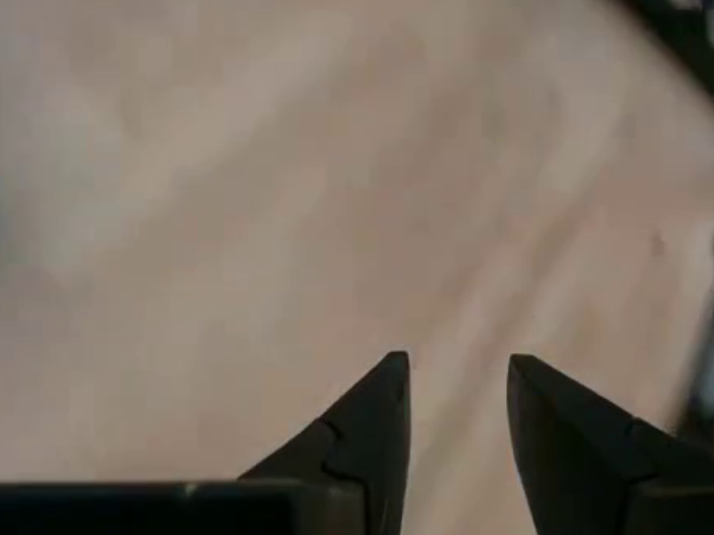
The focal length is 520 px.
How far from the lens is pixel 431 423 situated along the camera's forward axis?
0.354 meters

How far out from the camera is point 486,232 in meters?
0.420

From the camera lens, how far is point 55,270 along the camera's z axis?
304mm

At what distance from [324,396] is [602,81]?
1.466 feet

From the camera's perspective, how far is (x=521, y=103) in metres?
0.480

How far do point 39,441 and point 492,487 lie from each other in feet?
0.907

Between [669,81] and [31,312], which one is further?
[669,81]

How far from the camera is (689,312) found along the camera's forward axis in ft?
1.582

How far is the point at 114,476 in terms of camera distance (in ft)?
0.932

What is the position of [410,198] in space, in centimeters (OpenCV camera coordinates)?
(4.2, -5.3, 40.3)

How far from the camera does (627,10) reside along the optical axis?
0.593 metres

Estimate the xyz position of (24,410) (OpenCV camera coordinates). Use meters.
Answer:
(-0.168, 0.073, 0.280)

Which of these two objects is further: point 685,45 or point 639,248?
point 685,45

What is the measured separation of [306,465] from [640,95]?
627 millimetres

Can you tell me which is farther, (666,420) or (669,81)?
(669,81)

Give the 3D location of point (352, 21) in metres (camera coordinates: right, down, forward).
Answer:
(-0.002, -0.202, 0.434)

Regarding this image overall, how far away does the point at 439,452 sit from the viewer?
0.350m

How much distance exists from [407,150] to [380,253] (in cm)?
9.3

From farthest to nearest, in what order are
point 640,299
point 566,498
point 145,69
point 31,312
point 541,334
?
point 640,299
point 541,334
point 145,69
point 31,312
point 566,498

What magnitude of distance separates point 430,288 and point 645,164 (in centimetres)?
31.1

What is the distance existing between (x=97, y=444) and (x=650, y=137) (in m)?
0.573

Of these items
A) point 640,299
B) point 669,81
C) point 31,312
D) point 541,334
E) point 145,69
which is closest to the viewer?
point 31,312

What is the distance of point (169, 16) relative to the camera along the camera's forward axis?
375 millimetres
